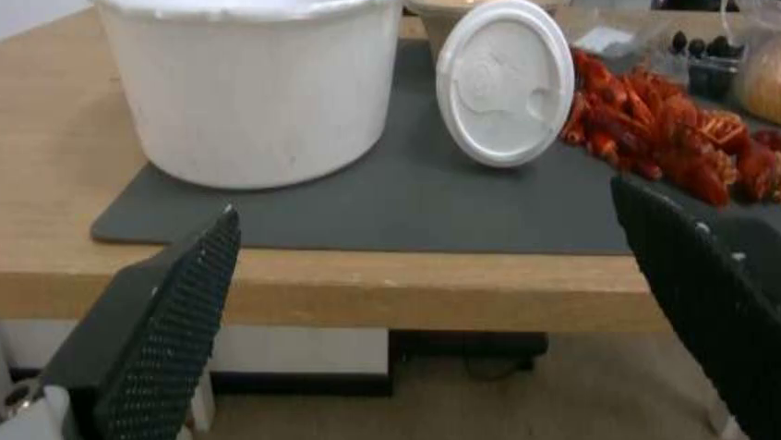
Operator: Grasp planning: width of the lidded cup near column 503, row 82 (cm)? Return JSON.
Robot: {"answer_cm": 9.2}
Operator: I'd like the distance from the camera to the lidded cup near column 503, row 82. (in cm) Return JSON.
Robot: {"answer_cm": 30.1}
